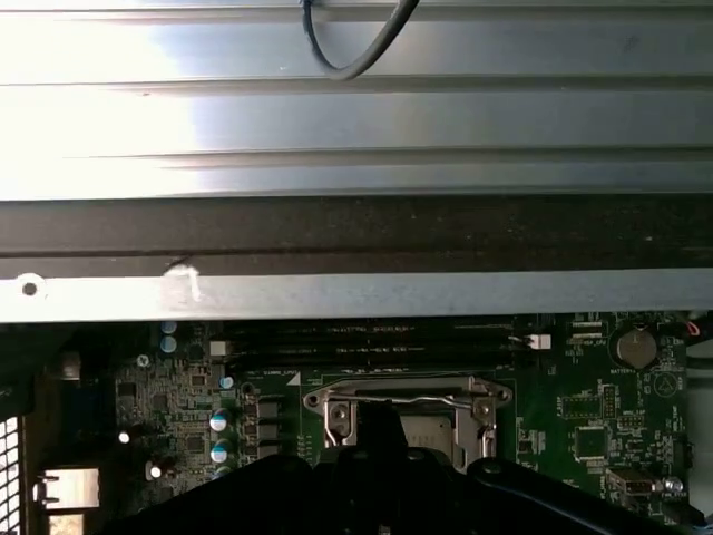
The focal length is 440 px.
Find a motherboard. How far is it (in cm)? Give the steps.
Pixel: (575, 396)
Opposite edges: (117, 418), (685, 418)
Size in pixels = 685 - 117 = 568 px
Actual size: about 29.0 cm
Distance = focal length * actual size / size in pixels = 440 * 29.0 / 568 = 22.5 cm
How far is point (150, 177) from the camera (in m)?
0.249
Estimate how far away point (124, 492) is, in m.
0.217
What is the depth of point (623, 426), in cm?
22.5
